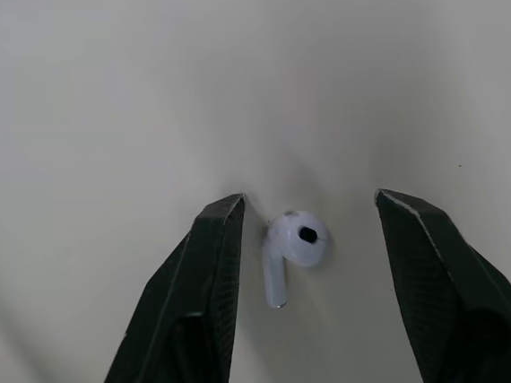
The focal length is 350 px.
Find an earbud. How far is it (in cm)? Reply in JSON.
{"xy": [297, 237], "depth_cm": 9.9}
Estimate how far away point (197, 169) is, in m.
0.10
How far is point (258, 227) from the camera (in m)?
0.10
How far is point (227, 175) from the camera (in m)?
0.10
